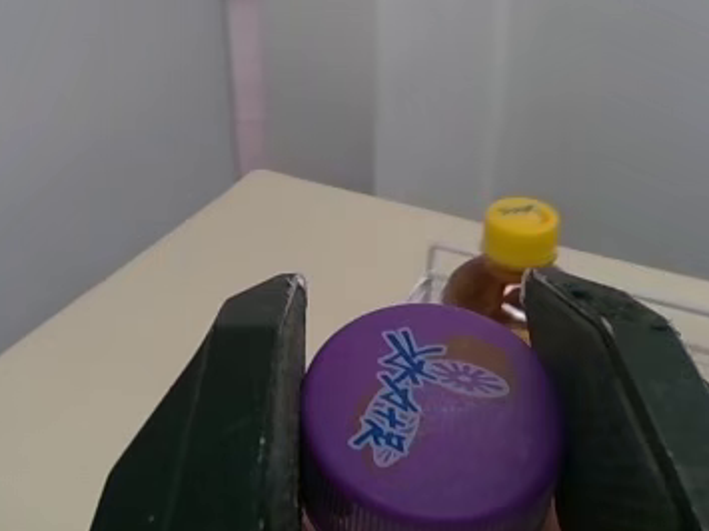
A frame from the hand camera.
What gripper opening do I need for the yellow cap located at (520, 224)?
approx. 27 mm
How far off is the purple cap located at (432, 434) from whoever took this picture?
approx. 80 mm
So how far away from us is the yellow cap located at (520, 224) in this picture?
approx. 292 mm
